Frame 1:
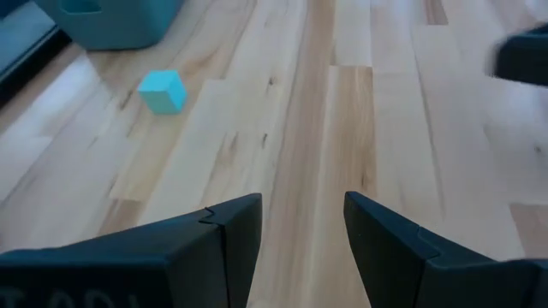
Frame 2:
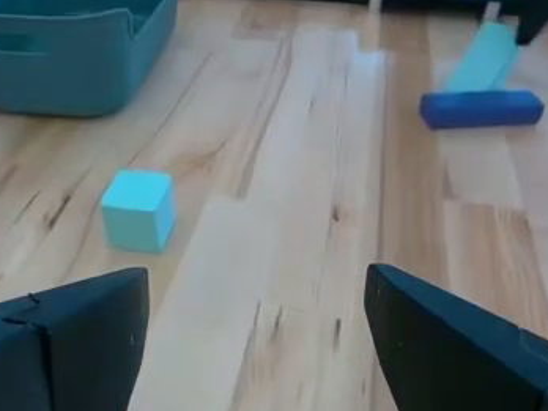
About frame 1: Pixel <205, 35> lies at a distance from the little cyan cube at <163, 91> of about 14.0cm.
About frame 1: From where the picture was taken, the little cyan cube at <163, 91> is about 25.3cm away.
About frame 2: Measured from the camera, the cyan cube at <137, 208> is 24.2cm away.
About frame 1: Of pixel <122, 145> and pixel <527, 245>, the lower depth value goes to pixel <527, 245>.
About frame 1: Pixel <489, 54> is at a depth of 28.1cm.
